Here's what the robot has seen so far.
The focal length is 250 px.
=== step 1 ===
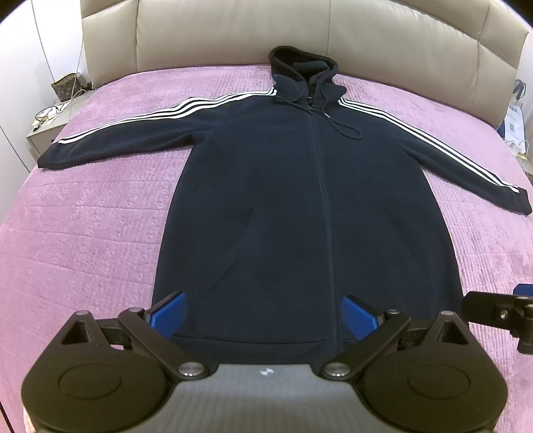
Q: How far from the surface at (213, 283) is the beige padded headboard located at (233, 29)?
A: 791 millimeters
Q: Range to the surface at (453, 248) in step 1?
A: 360 millimeters
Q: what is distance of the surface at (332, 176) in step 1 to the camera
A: 442 millimeters
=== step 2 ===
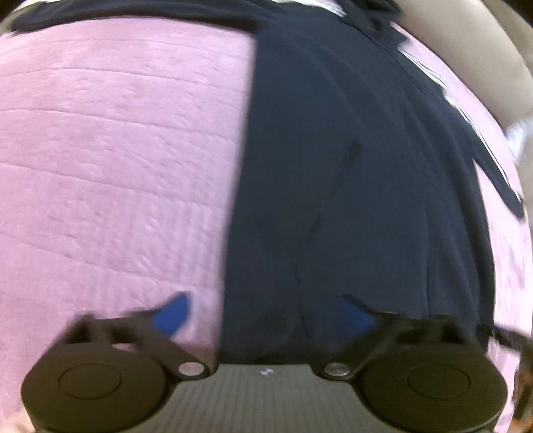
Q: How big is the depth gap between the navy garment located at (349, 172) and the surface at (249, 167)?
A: 34 millimeters
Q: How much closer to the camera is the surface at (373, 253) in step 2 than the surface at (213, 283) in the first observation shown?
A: 88 millimeters
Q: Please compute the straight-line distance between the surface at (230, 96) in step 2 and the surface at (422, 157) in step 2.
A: 288 millimeters
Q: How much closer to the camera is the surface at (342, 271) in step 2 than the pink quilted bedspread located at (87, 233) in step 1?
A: 145 millimeters
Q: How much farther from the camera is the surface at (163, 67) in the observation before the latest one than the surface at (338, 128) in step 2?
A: 444 millimeters
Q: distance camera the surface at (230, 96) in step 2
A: 227 millimeters
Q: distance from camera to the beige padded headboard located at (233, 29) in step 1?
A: 602 millimeters
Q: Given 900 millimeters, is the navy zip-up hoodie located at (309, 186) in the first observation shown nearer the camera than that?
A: Yes
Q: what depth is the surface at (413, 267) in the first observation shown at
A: 344 millimeters
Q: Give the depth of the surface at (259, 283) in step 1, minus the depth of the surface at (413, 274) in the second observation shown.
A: 77 millimeters
